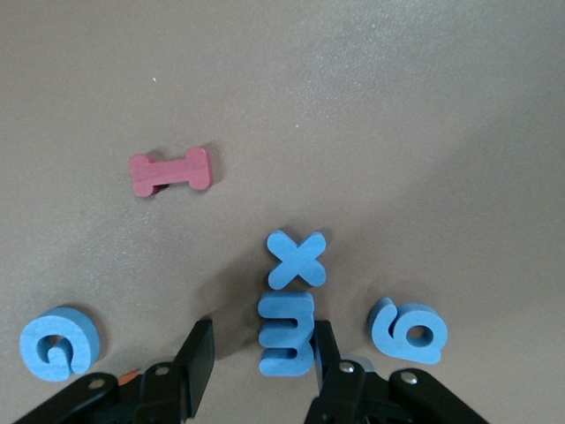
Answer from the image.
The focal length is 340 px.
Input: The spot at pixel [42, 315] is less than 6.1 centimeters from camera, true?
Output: No
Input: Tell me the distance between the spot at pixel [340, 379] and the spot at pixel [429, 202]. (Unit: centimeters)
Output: Straight line: 8.1 centimeters.
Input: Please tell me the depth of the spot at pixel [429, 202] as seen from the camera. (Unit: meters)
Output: 0.145 meters from the camera.
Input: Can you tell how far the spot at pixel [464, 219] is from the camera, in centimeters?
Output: Approximately 14.6 centimeters.
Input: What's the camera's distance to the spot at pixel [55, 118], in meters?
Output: The spot at pixel [55, 118] sits about 0.142 meters away.
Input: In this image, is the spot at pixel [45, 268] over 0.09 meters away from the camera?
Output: Yes
